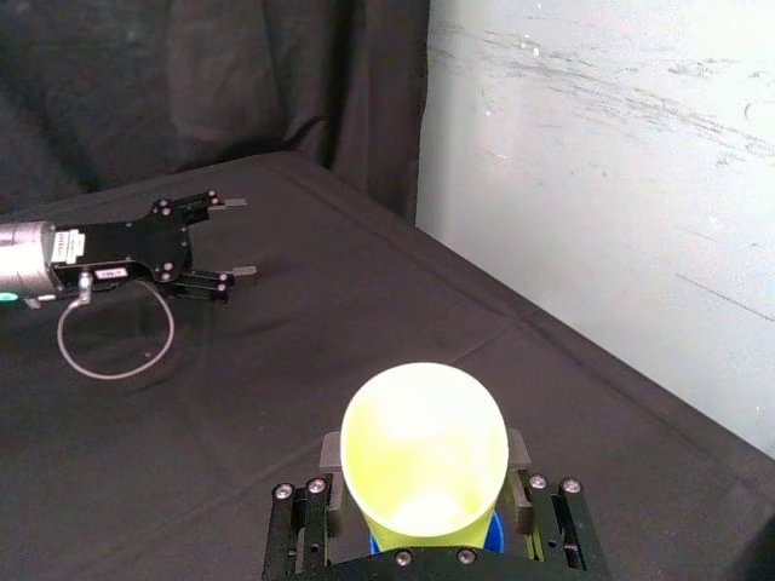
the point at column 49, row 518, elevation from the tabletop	0.0 cm
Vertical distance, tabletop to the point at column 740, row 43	22.7 cm
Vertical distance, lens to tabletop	32.2 cm
